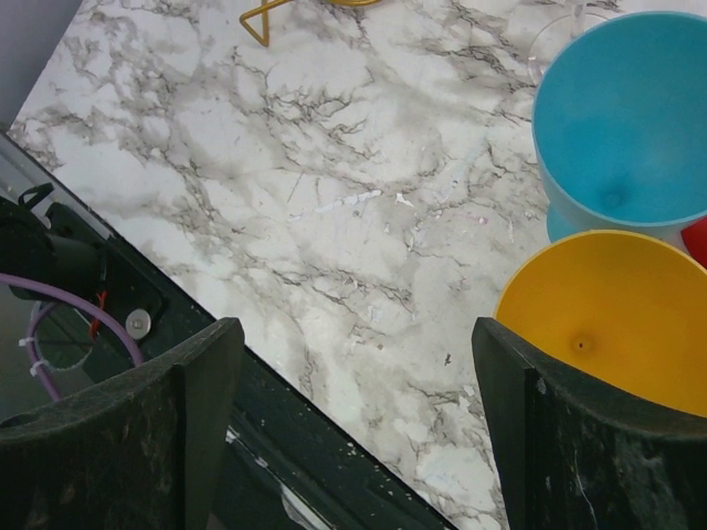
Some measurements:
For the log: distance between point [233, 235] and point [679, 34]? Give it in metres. Roughly 0.358 metres in a straight line.
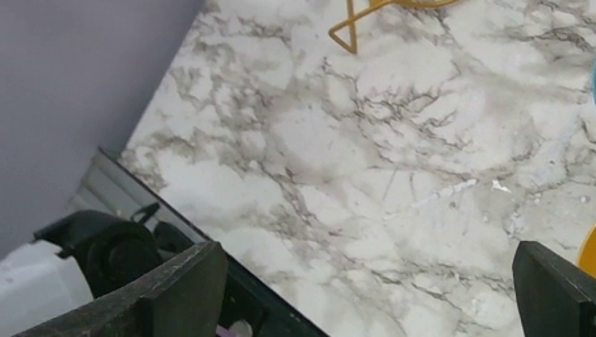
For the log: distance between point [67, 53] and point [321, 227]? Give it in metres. Roughly 0.408 metres in a straight line.
